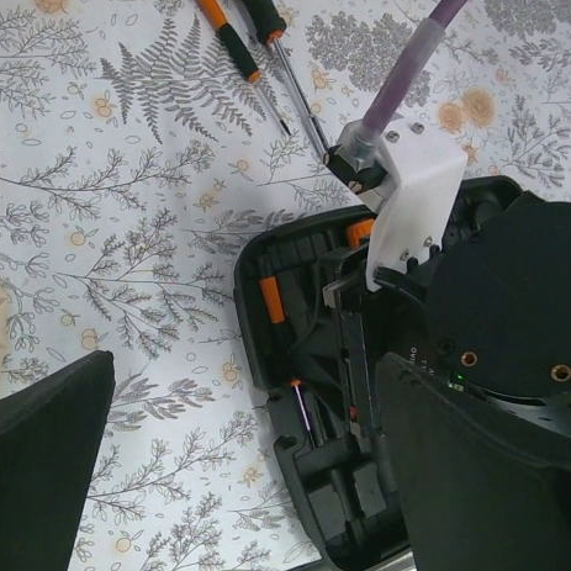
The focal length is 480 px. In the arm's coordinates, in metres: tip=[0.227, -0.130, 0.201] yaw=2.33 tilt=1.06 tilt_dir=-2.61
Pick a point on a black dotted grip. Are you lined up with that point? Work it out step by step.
Black dotted grip: pixel (267, 20)
Going straight down, the gripper lands at: (144, 364)
Offset right in the image ≈ 0.080 m
Offset up in the image ≈ 0.263 m
Image right, in the arm's axes = (cos(yaw), sin(yaw)) = (cos(2.33), sin(2.33)) = (-0.688, 0.725)
Image up, in the arm's axes = (-sin(yaw), cos(yaw)) = (-0.725, -0.688)
Move = offset right × image right + offset up × image up = 0.080 × (-0.688, 0.725) + 0.263 × (-0.725, -0.688) = (-0.246, -0.123) m
New position = tip + move = (0.227, -0.130) + (-0.246, -0.123) = (-0.019, -0.253) m
Distance to move = √((-0.246)² + (-0.123)²) = 0.275 m
Lined up (within 0.02 m)? 0.275 ≥ 0.02, so no
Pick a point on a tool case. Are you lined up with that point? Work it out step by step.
Tool case: pixel (323, 349)
Going straight down, the gripper lands at: (144, 364)
Offset right in the image ≈ 0.091 m
Offset up in the image ≈ 0.009 m
Image right, in the arm's axes = (cos(yaw), sin(yaw)) = (cos(2.33), sin(2.33)) = (-0.688, 0.725)
Image up, in the arm's axes = (-sin(yaw), cos(yaw)) = (-0.725, -0.688)
Move = offset right × image right + offset up × image up = 0.091 × (-0.688, 0.725) + 0.009 × (-0.725, -0.688) = (-0.069, 0.060) m
New position = tip + move = (0.227, -0.130) + (-0.069, 0.060) = (0.158, -0.070) m
Distance to move = √((-0.069)² + 0.060²) = 0.091 m
Lined up (within 0.02 m)? 0.091 ≥ 0.02, so no
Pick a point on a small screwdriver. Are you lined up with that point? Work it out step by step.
Small screwdriver: pixel (242, 57)
Going straight down, the gripper lands at: (144, 364)
Offset right in the image ≈ 0.064 m
Offset up in the image ≈ 0.234 m
Image right, in the arm's axes = (cos(yaw), sin(yaw)) = (cos(2.33), sin(2.33)) = (-0.688, 0.725)
Image up, in the arm's axes = (-sin(yaw), cos(yaw)) = (-0.725, -0.688)
Move = offset right × image right + offset up × image up = 0.064 × (-0.688, 0.725) + 0.234 × (-0.725, -0.688) = (-0.214, -0.115) m
New position = tip + move = (0.227, -0.130) + (-0.214, -0.115) = (0.013, -0.245) m
Distance to move = √((-0.214)² + (-0.115)²) = 0.243 m
Lined up (within 0.02 m)? 0.243 ≥ 0.02, so no
